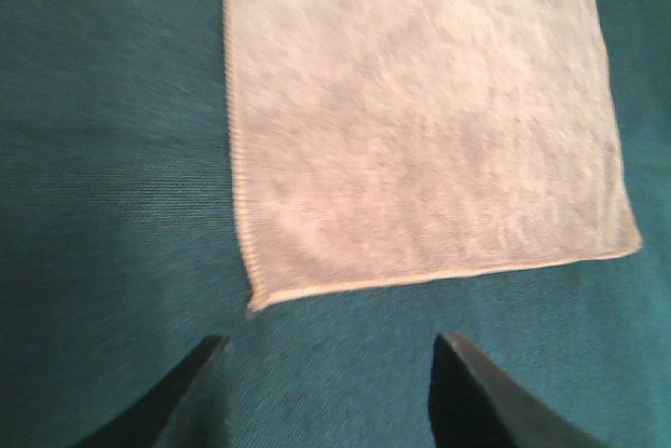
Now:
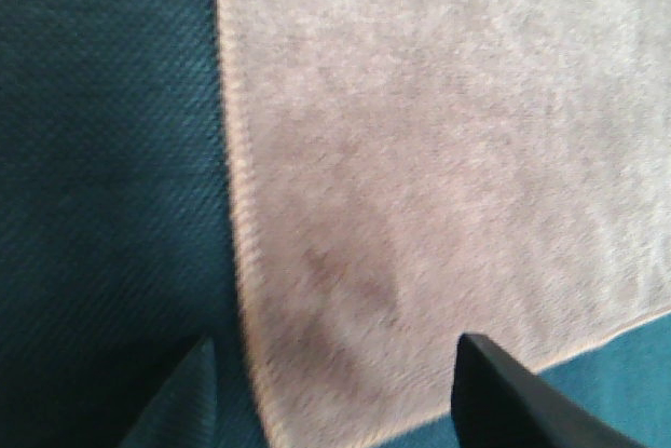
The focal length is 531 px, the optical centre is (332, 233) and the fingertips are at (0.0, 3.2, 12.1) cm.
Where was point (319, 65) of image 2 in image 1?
[278, 89]
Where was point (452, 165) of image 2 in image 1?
[358, 148]
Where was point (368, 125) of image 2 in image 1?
[306, 121]
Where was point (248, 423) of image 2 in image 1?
[238, 264]
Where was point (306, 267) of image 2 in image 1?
[271, 188]
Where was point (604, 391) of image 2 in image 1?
[479, 310]
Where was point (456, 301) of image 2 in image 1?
[363, 225]
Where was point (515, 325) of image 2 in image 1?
[404, 247]
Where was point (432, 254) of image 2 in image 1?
[346, 195]
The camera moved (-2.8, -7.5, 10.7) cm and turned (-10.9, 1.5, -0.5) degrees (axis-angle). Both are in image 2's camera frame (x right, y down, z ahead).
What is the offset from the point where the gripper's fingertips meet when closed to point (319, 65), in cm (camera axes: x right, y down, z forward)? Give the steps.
In image 1: (278, 89)
Lens distortion: small
Without the rotation = (278, 89) rotated by (10.9, -1.5, 0.5) degrees = (261, -28)
Disparity in y = -28 - 65 = -93 px
Pixels from centre = -28 - 233 = -261 px
Depth = (focal length × move down - pixels from centre × move ahead) / disparity = (531 × (-7.5) - (-261) × 10.7) / (-93) = (-3982.5 - (-2792.7)) / (-93) = -1189.8 / (-93) = 12.8 cm
Right of the camera = (x - centre x) × depth / focal length = (319 - 332) × 12.8 / 531 = -0.3 cm
Down from the camera = (y - centre y) × depth / focal length = (65 - 233) × 12.8 / 531 = -4.0 cm
Offset = (right, down, depth) - fingertips = (-0.3, -4.0, 12.8) - (0.0, 3.2, 12.1) = (-0.3, -7.2, 0.7) cm
If I closed now, would that point be between the fingertips? no
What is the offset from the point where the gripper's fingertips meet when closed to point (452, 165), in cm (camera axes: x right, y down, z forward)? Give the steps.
In image 1: (358, 148)
Lens distortion: small
Without the rotation = (358, 148) rotated by (10.9, -1.5, 0.5) degrees = (346, 40)
Disparity in y = 40 - 165 = -125 px
Pixels from centre = 40 - 233 = -193 px
Depth = (focal length × move down - pixels from centre × move ahead) / disparity = (531 × (-7.5) - (-193) × 10.7) / (-125) = (-3982.5 - (-2065.1)) / (-125) = -1917.4 / (-125) = 15.3 cm
Right of the camera = (x - centre x) × depth / focal length = (452 - 332) × 15.3 / 531 = 3.5 cm
Down from the camera = (y - centre y) × depth / focal length = (165 - 233) × 15.3 / 531 = -2.0 cm
Offset = (right, down, depth) - fingertips = (3.5, -2.0, 15.3) - (0.0, 3.2, 12.1) = (3.5, -5.2, 3.2) cm
If I closed now, would that point be between the fingertips? no
